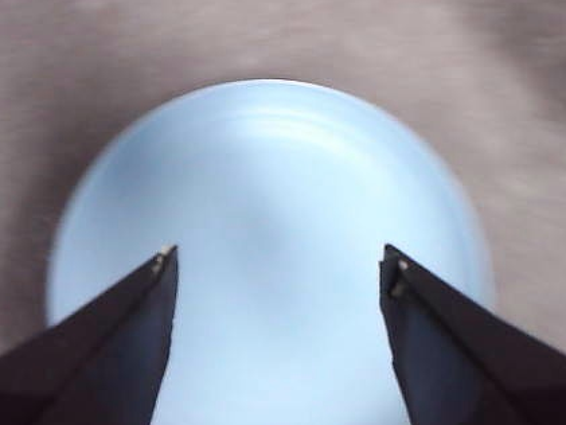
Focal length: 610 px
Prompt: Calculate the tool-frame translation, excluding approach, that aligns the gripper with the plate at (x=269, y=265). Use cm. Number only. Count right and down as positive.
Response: -0.5, 8.8

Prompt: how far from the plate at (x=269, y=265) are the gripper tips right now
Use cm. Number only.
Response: 16.8

